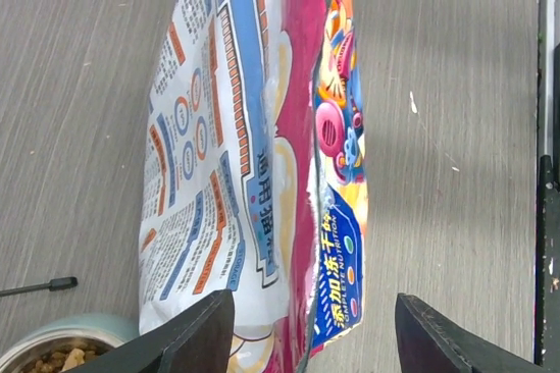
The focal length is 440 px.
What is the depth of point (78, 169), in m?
0.423
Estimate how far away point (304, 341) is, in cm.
12.4
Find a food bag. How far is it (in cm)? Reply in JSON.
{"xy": [255, 194], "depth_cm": 19.4}
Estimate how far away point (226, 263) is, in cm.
21.3
